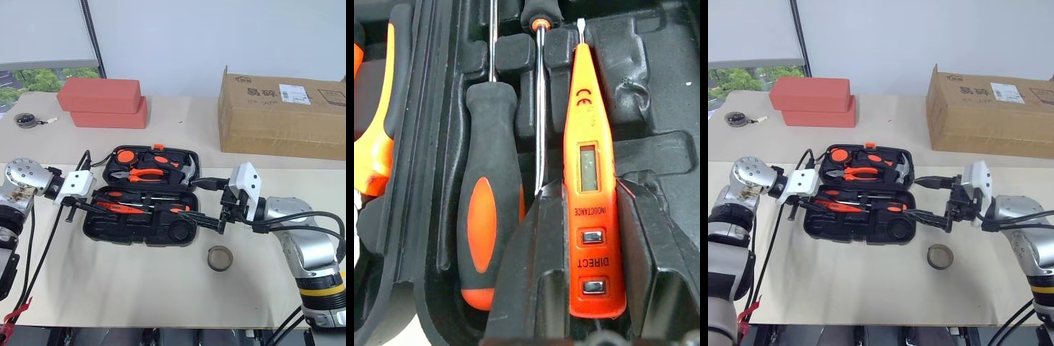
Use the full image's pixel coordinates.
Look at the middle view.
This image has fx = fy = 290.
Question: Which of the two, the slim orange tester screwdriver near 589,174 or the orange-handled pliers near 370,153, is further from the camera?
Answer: the orange-handled pliers

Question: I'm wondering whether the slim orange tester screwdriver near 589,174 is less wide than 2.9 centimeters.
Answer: yep

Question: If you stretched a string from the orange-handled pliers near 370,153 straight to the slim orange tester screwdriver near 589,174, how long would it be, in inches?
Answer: 3.6 inches

